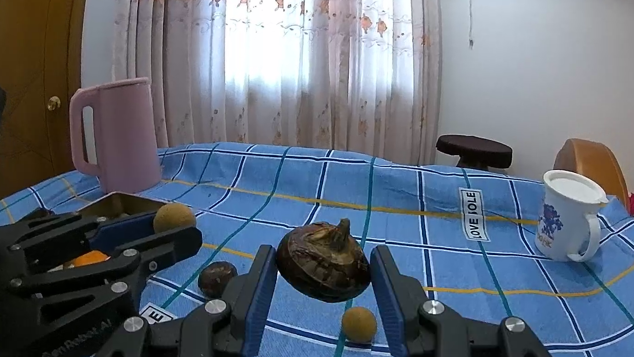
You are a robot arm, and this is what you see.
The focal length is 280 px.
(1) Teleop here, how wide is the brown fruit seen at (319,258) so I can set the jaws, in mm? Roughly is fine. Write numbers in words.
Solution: thirty-four millimetres
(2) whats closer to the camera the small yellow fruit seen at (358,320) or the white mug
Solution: the small yellow fruit
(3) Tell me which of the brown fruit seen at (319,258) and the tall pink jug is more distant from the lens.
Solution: the tall pink jug
